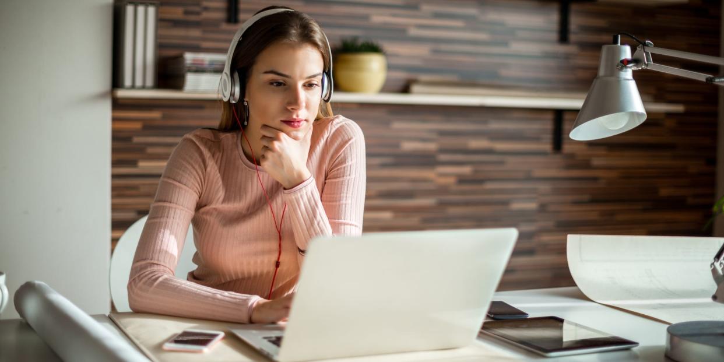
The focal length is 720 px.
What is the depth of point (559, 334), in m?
1.070
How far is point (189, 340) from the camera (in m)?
0.995
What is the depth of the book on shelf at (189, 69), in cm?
232.8
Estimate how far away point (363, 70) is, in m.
2.551
